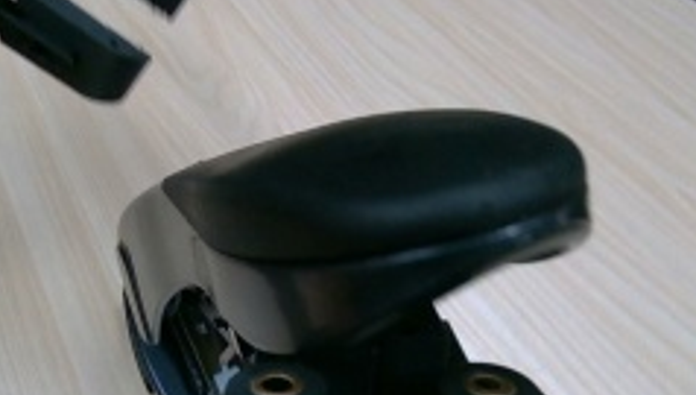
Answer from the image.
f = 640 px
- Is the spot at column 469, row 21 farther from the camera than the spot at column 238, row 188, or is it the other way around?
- It would be the spot at column 469, row 21.
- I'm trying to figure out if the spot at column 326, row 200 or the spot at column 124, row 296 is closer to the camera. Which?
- Closer: the spot at column 326, row 200
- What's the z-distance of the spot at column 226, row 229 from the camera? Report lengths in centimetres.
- Somewhere near 8 cm.
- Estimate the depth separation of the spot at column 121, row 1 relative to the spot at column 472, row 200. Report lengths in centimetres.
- 37 cm, approximately.
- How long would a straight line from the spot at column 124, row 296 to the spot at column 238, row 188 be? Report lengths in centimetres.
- Straight line: 21 cm.
